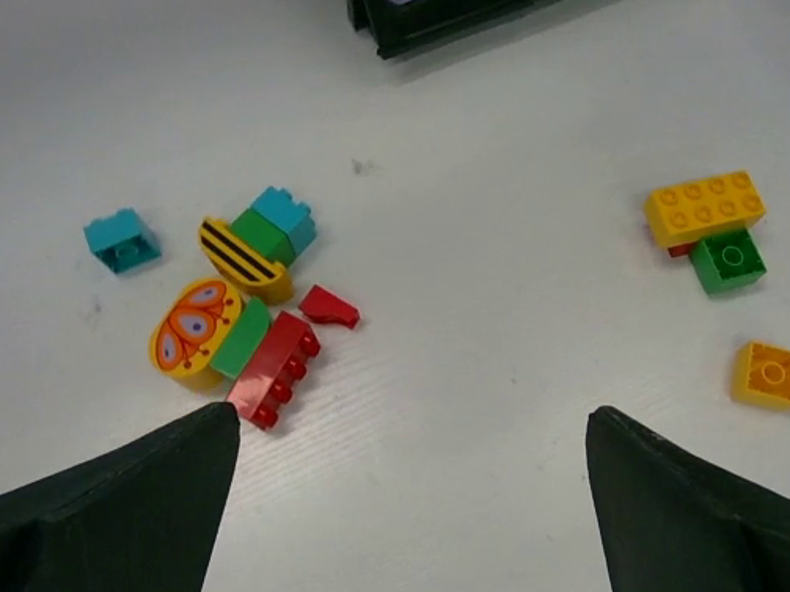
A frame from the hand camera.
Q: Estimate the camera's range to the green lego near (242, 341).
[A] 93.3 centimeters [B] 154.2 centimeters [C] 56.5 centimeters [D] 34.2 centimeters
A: [D] 34.2 centimeters
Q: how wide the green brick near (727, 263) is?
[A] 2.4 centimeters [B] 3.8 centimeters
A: [B] 3.8 centimeters
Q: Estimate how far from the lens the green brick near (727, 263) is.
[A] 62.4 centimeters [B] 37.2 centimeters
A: [B] 37.2 centimeters
